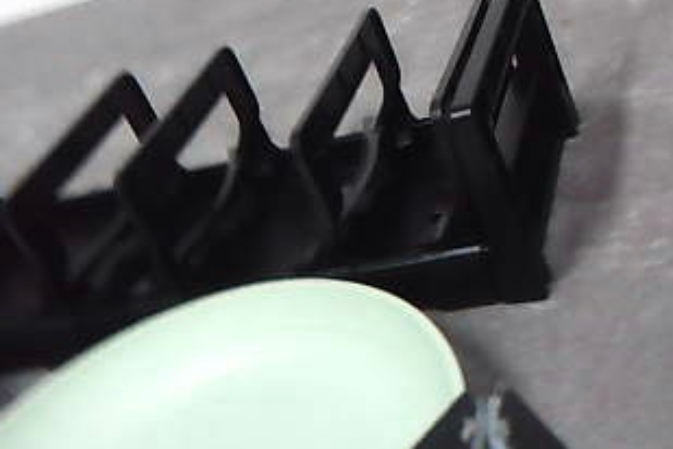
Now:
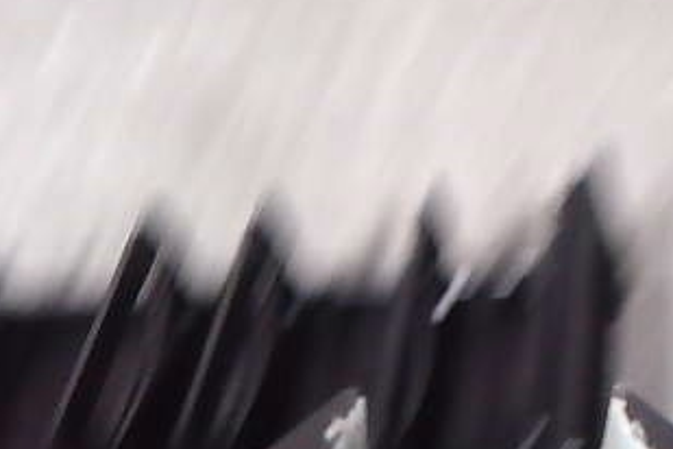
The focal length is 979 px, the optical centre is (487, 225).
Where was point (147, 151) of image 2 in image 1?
hidden
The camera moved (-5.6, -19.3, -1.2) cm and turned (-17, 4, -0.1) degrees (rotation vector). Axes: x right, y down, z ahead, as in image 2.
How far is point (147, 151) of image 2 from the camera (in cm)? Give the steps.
Same point in image 1: hidden, so can't triangulate
Depth by eye ~ 56.4 cm
